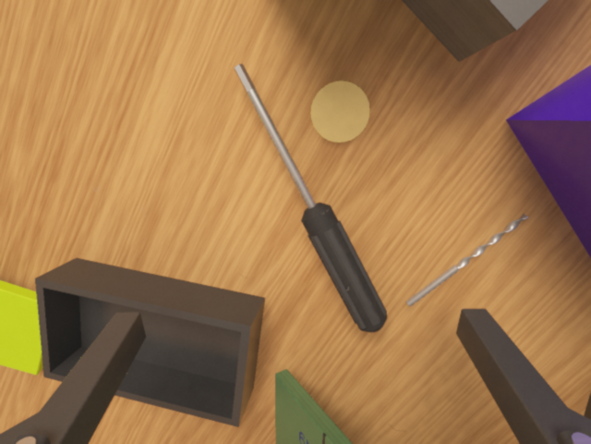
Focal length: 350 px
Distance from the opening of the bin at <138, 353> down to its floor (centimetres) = 2
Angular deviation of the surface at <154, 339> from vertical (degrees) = 90
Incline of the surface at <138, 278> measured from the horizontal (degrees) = 90
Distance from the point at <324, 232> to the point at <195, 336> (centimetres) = 9
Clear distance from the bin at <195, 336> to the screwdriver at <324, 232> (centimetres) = 3
